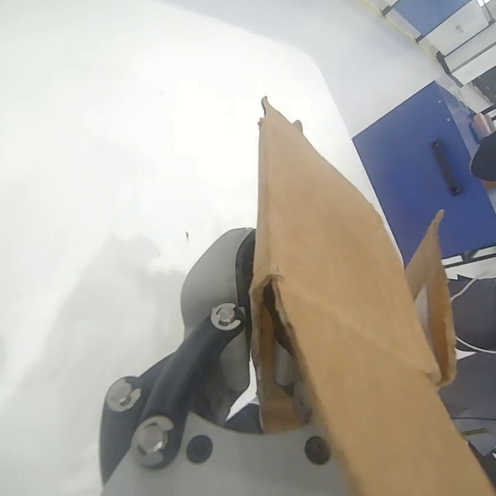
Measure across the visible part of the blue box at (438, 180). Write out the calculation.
Real size ≈ 39.7 cm
Edges: (402, 103), (471, 250)
Size in pixels = √((471 − 402)² + (250 − 103)²) = 162 px
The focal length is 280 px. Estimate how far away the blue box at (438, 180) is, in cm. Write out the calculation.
Distance = focal length × real size / size in pixels = 280 × 39.7 / 162 = 68.6 cm
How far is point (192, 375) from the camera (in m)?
0.072
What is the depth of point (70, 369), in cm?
23.2
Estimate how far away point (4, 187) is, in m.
0.239
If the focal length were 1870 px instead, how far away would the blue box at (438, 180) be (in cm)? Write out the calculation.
Distance = focal length × real size / size in pixels = 1870 × 39.7 / 162 = 458.3 cm
